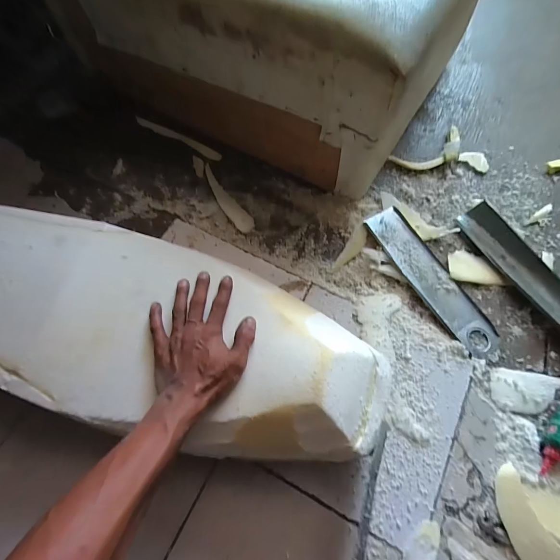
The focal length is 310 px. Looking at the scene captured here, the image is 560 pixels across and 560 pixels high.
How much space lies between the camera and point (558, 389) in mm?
497

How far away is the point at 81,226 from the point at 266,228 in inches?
12.17

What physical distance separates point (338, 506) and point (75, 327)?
17.05 inches

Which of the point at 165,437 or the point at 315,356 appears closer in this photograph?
the point at 165,437

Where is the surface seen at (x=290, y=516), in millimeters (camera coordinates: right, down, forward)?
(15, 328, 435)

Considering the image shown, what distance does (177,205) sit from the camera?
2.103ft

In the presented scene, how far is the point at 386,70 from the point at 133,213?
1.627 ft

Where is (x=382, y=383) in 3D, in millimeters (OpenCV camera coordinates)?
(135, 137, 415)

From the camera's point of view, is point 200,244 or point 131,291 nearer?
point 131,291

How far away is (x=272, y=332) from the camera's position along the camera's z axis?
39.8 cm

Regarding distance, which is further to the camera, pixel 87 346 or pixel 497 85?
pixel 497 85

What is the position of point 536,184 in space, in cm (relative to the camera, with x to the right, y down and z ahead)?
(51.8, -19.2, 63.3)

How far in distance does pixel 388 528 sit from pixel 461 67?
0.967 meters

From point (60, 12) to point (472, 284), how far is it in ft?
3.203

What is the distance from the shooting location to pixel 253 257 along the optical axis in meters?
0.586

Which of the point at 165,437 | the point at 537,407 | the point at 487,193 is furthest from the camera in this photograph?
the point at 487,193

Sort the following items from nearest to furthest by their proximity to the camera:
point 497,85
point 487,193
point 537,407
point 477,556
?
point 477,556, point 537,407, point 487,193, point 497,85

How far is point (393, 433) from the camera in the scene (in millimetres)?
471

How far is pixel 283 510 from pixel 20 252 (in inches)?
20.29

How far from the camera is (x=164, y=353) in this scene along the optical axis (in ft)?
1.275

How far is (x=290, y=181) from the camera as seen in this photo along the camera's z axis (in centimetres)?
64.9

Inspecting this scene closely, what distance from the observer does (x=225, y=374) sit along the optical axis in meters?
0.367

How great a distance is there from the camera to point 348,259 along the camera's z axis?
58.5 cm
